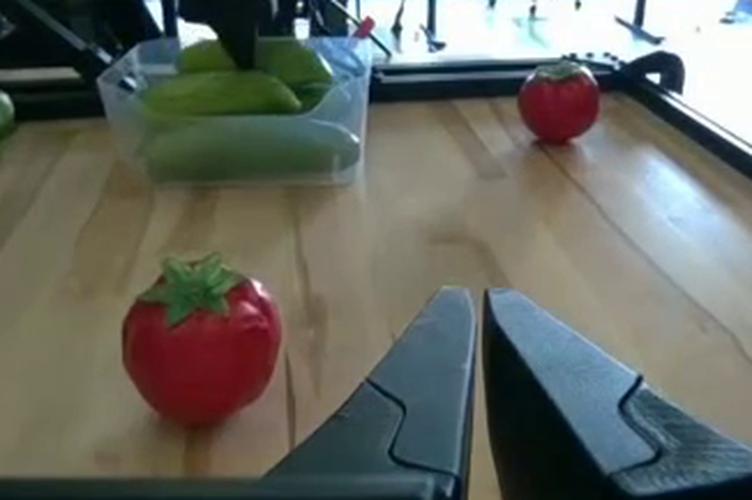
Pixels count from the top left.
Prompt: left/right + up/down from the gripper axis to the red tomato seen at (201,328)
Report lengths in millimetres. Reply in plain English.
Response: Go 99 mm to the left and 97 mm down.

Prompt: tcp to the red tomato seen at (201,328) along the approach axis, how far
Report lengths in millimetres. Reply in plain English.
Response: 173 mm.

